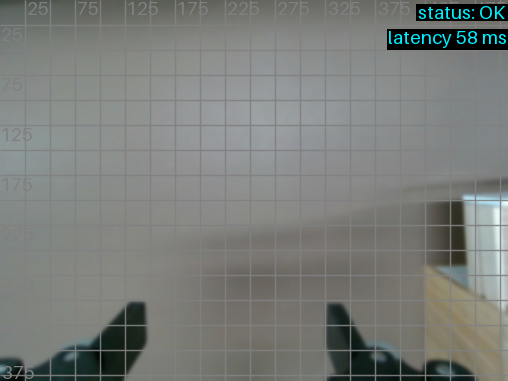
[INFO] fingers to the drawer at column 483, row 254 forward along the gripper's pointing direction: 260 millimetres.
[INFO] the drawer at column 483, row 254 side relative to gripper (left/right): Right.
